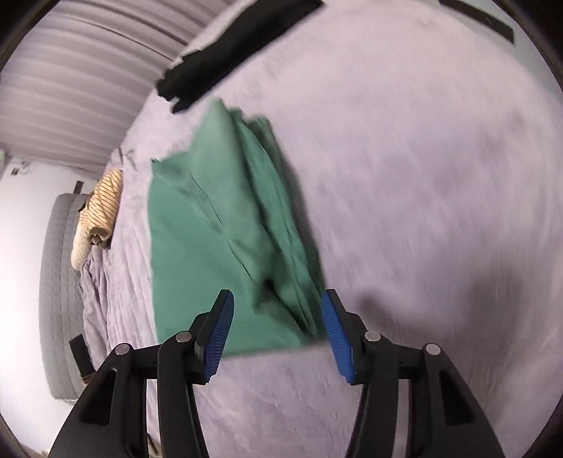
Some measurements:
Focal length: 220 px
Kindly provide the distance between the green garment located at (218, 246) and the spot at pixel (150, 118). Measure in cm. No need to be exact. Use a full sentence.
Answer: The spot at pixel (150, 118) lies at a distance from the green garment located at (218, 246) of about 89cm.
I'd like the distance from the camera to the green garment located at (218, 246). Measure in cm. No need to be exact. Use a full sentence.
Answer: The camera sees the green garment located at (218, 246) at a depth of 22cm.
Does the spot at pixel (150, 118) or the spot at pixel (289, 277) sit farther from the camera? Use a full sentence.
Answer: In this photo, of the spot at pixel (150, 118) and the spot at pixel (289, 277), the more distant one is the spot at pixel (150, 118).
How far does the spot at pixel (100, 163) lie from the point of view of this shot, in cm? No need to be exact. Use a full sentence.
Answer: The z-distance from the camera to the spot at pixel (100, 163) is 161cm.
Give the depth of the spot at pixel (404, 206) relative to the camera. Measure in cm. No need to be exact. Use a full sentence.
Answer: In this image, the depth of the spot at pixel (404, 206) is roughly 13cm.
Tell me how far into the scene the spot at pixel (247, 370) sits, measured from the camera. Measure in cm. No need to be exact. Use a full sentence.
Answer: The distance from the camera to the spot at pixel (247, 370) comes out to 20cm.
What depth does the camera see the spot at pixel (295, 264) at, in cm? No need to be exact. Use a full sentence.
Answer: The camera sees the spot at pixel (295, 264) at a depth of 17cm.
